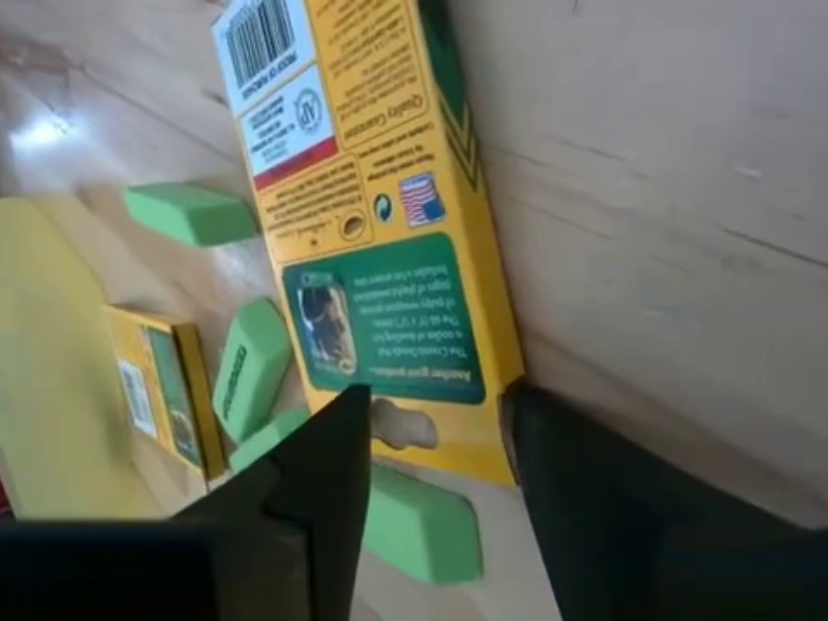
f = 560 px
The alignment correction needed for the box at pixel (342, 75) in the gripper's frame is 2.0 centimeters to the left and 6.1 centimeters up.
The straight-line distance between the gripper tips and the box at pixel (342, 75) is 6.8 centimeters.
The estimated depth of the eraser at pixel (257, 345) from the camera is 17.3 centimeters.
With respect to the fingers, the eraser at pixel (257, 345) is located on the left.
